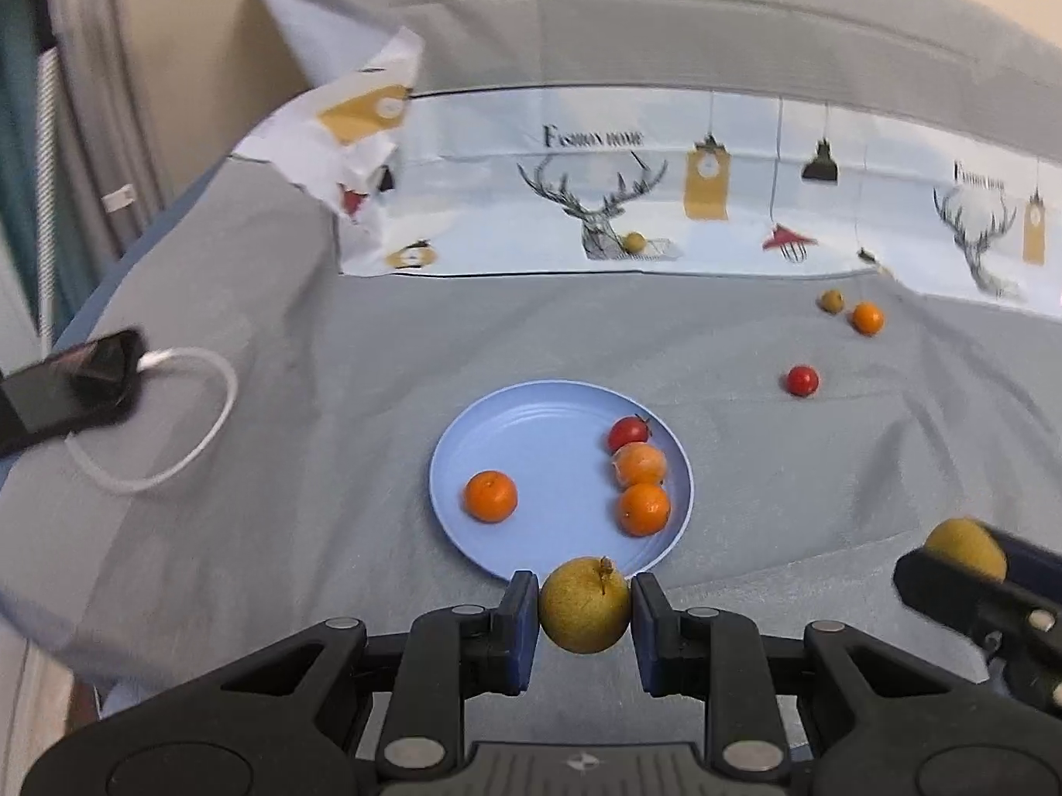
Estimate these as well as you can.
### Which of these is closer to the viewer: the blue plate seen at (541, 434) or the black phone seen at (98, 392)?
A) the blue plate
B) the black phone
B

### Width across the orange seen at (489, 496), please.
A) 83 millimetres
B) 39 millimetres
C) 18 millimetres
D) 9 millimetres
B

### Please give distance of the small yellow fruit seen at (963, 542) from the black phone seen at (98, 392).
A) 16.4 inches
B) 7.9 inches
A

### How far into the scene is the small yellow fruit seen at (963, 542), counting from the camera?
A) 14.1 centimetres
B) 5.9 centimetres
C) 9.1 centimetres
A

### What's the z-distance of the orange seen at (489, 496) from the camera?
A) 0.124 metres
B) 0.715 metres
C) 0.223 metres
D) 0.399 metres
D

